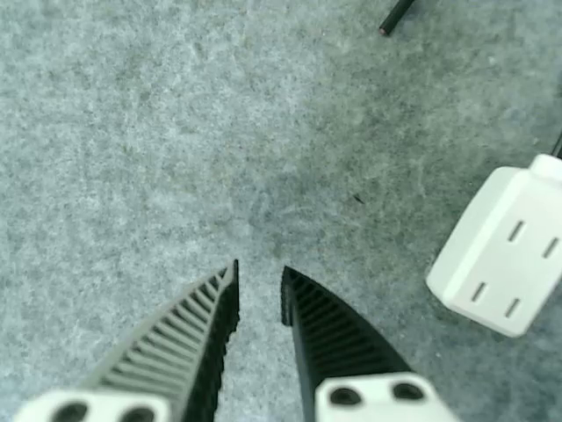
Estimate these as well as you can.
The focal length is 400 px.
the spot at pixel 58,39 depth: 125 mm
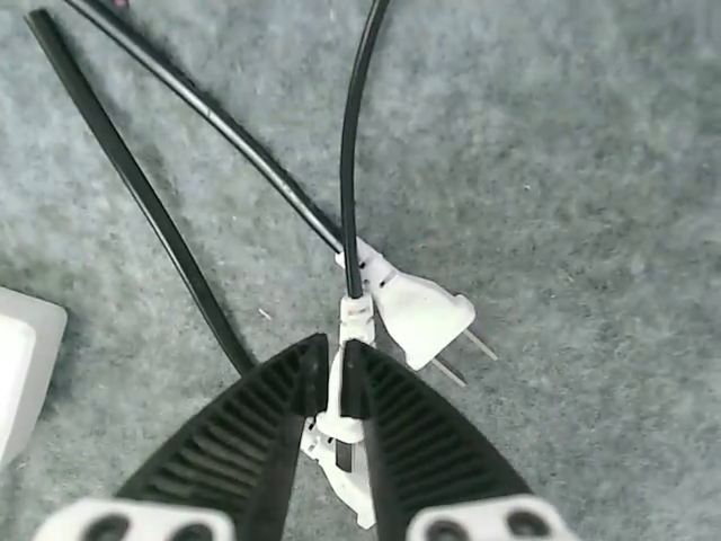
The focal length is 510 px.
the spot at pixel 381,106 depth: 132 mm
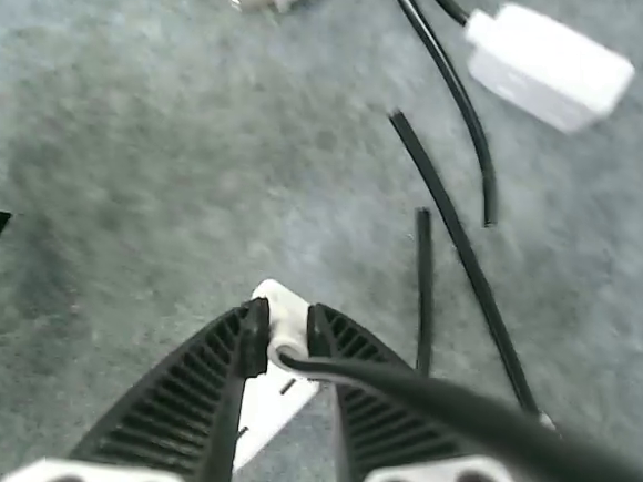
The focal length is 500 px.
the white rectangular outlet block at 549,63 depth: 174 mm
